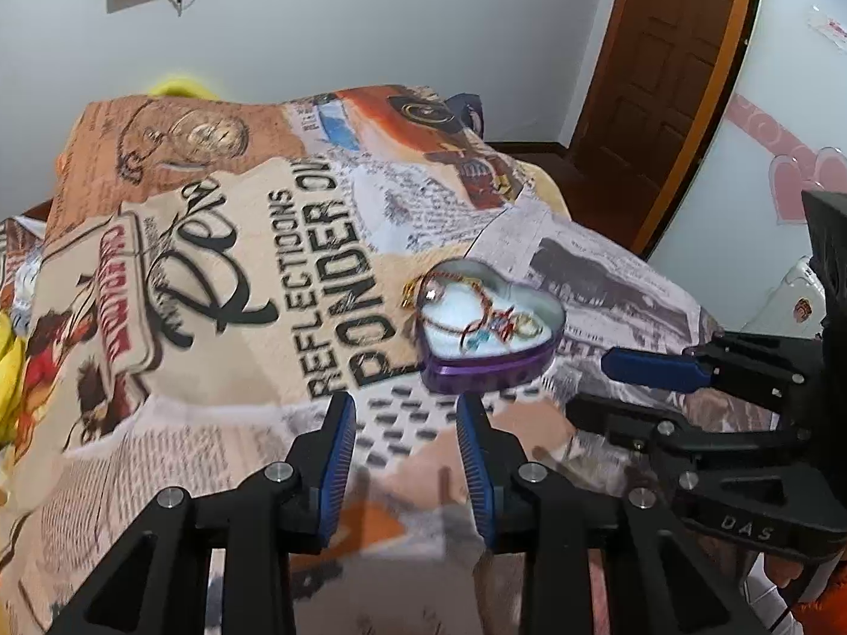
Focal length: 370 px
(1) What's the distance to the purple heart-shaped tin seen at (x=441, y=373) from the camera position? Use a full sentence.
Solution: The estimated depth of the purple heart-shaped tin seen at (x=441, y=373) from the camera is 20.5 cm.
